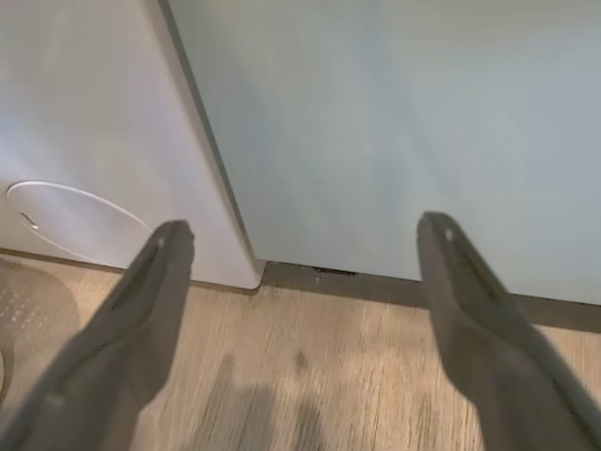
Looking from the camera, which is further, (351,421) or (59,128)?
(351,421)

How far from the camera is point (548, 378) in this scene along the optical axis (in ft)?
0.241

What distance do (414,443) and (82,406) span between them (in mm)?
334

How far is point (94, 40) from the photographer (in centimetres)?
21.6

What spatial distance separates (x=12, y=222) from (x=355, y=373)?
0.266 meters

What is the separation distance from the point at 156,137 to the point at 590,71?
0.189 m

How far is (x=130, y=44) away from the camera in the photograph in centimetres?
21.2

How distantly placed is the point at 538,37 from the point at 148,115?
0.168 m

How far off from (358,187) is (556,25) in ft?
0.397

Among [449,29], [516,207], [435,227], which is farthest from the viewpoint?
[516,207]

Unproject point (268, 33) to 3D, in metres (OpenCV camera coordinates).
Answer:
(-0.012, -0.070, 0.195)

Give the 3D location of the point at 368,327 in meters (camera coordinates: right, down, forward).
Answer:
(0.050, 0.075, 0.415)

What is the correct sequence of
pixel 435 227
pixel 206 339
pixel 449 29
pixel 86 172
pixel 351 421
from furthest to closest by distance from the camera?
pixel 206 339
pixel 351 421
pixel 86 172
pixel 449 29
pixel 435 227

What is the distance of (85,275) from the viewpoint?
45.9 centimetres

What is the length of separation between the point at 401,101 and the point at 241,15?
69mm

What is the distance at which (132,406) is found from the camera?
0.080 metres

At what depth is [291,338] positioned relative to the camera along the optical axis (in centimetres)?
41.7

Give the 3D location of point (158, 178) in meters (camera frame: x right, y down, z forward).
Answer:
(-0.077, -0.025, 0.297)

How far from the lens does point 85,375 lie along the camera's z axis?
0.243 ft

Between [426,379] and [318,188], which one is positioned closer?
[318,188]

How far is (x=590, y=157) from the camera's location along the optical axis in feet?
0.706

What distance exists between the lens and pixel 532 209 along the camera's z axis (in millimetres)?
252
